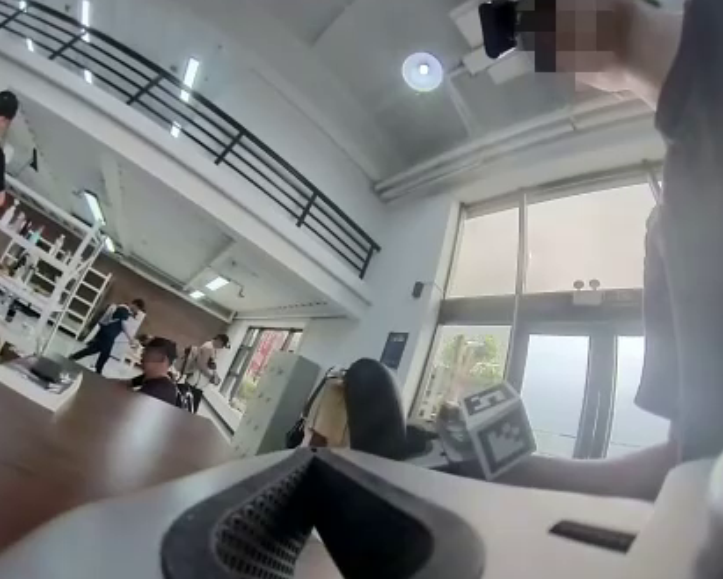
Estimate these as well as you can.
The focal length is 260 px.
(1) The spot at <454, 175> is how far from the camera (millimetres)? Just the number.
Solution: 3778
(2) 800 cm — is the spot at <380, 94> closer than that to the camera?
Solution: Yes
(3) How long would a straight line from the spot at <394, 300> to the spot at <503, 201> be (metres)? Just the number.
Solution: 2.111
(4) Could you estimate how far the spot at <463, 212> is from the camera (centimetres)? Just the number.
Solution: 398.4
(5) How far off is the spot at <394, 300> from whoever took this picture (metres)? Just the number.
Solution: 3.560
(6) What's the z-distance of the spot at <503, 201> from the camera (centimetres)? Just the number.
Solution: 363.5
